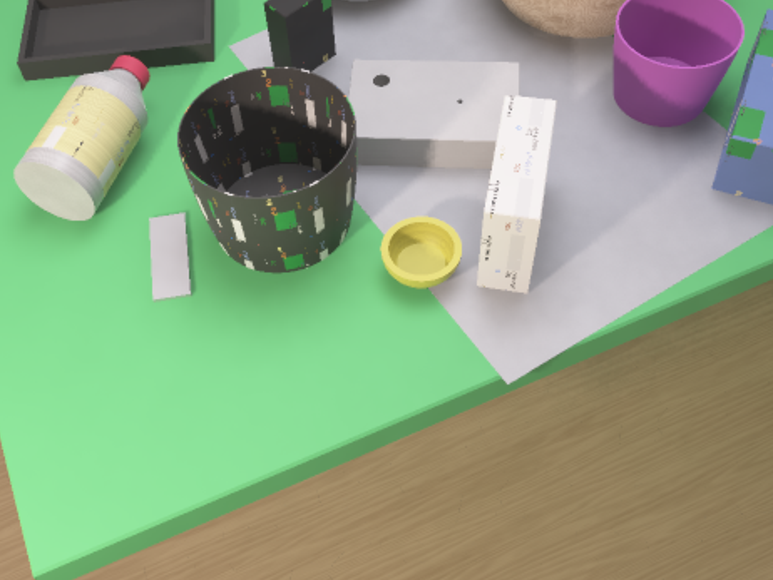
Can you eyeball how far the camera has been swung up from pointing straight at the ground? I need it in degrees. approximately 34 deg
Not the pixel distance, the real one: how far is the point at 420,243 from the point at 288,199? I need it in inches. approximately 4.7 inches
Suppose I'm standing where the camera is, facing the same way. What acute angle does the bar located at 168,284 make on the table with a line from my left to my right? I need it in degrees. approximately 80 deg
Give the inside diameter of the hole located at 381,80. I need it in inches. approximately 0.5 inches
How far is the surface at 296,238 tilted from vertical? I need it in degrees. approximately 6 deg
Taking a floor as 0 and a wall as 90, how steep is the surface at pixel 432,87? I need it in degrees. approximately 0 deg
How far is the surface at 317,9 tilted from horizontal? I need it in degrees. approximately 89 deg
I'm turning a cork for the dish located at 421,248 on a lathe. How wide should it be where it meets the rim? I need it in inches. approximately 1.8 inches
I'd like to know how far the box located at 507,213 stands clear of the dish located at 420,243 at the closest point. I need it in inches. approximately 0.5 inches
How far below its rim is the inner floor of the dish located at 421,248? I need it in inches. approximately 0.7 inches
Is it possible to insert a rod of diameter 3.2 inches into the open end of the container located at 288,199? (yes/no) yes
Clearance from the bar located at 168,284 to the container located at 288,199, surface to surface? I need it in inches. approximately 0.8 inches
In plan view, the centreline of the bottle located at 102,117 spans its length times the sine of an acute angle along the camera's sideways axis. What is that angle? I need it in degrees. approximately 19 deg
